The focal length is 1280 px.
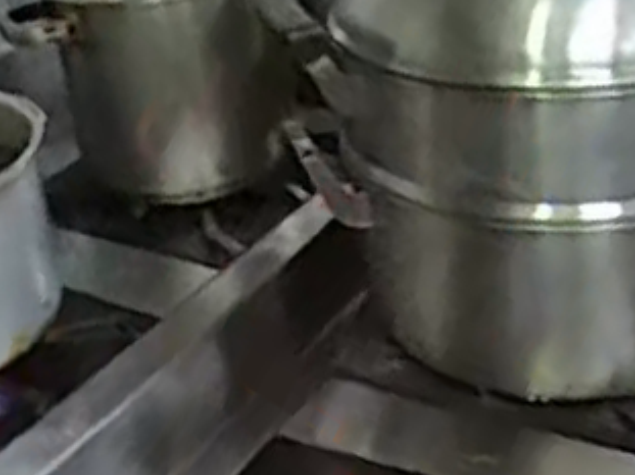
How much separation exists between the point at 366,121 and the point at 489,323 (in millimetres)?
204

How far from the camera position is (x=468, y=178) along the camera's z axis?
1.04 meters

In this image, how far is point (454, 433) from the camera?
112.1cm

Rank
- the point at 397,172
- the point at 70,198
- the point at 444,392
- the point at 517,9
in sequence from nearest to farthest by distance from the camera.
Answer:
the point at 517,9, the point at 397,172, the point at 444,392, the point at 70,198

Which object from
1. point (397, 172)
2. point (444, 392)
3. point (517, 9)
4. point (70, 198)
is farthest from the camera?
point (70, 198)

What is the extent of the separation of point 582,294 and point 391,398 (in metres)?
0.21

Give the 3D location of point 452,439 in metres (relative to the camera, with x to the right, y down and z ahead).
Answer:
(0.116, 0.174, 1.114)

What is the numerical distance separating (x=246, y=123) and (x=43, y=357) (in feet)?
0.96

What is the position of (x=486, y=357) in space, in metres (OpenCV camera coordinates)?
(0.151, 0.107, 1.151)

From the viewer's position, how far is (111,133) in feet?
4.40

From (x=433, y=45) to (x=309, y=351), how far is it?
14.24 inches

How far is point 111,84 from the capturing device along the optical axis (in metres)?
1.30

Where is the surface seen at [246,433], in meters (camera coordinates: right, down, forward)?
(-0.067, 0.183, 1.200)

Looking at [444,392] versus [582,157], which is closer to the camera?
[582,157]

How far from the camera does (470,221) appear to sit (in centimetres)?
107.2

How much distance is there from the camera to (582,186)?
1026mm

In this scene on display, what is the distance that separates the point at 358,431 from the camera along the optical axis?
1169mm

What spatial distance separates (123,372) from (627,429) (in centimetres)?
44.5

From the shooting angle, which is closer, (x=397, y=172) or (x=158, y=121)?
(x=397, y=172)

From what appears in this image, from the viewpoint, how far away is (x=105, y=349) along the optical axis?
1.15 metres

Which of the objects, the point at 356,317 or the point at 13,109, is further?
the point at 356,317

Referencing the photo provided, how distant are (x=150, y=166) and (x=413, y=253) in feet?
1.16

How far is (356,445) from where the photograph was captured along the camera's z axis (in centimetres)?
116.2
